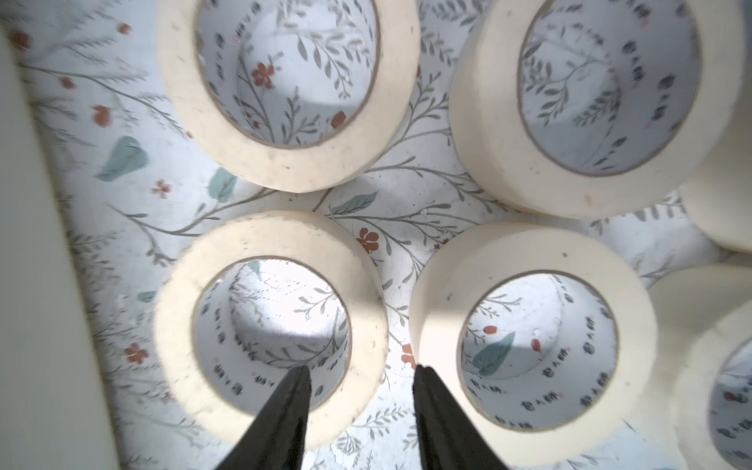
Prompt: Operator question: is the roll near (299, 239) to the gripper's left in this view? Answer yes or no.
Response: yes

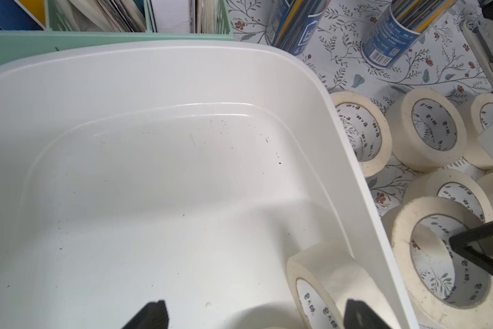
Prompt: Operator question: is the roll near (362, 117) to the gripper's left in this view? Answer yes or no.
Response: no

